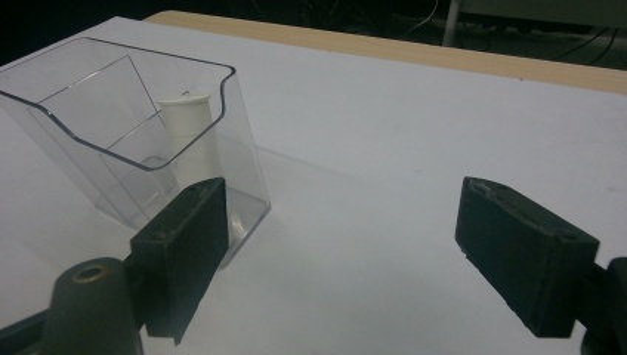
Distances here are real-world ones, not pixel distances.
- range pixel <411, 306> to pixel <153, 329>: 14 cm
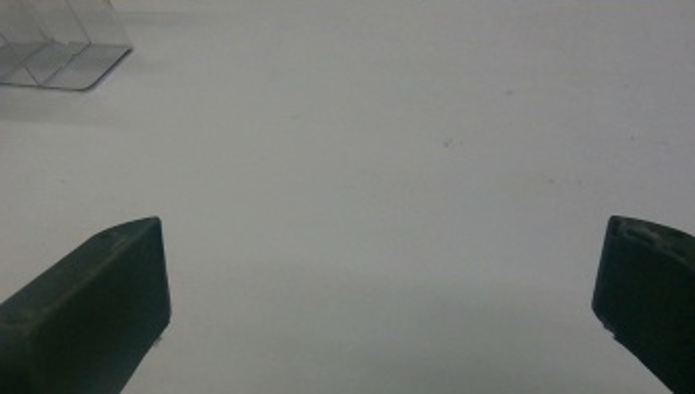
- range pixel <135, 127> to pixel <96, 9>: 11 cm
